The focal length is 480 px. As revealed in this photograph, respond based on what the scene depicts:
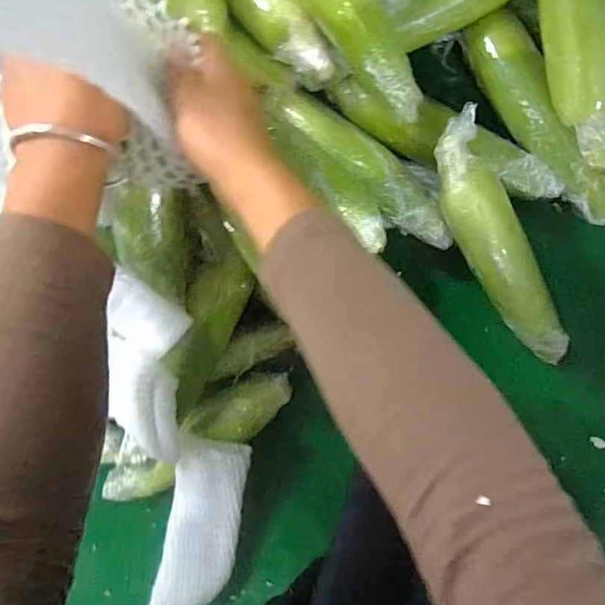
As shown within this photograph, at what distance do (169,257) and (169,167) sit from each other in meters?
0.08

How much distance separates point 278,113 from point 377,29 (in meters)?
0.12

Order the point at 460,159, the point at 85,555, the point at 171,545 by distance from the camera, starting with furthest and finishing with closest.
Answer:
the point at 85,555
the point at 171,545
the point at 460,159

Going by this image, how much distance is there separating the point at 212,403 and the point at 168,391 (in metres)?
0.14

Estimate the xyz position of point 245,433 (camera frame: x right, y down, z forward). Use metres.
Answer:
(-0.049, 0.127, 0.486)

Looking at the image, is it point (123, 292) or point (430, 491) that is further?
point (123, 292)

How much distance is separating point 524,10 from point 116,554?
721 millimetres

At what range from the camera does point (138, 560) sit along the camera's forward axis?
64.2 cm

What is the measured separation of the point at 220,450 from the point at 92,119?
309 mm

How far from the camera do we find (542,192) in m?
0.39

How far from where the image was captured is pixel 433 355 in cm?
20.5

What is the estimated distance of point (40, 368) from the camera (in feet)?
0.94

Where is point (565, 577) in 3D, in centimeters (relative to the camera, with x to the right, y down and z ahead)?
(9.9, 10.3, 16.6)

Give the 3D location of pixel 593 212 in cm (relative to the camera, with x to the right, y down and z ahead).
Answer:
(25.4, -7.8, 37.5)

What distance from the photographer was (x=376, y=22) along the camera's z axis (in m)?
0.35

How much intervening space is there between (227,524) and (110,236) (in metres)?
0.31

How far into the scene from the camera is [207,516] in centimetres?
50.8

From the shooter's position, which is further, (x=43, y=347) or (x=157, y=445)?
(x=157, y=445)

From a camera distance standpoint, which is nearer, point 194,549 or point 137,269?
point 137,269

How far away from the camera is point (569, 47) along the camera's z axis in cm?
32.2

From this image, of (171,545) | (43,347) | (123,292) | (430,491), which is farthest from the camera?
(171,545)

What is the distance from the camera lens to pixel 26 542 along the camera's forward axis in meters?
0.26

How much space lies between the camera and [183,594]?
0.53 metres
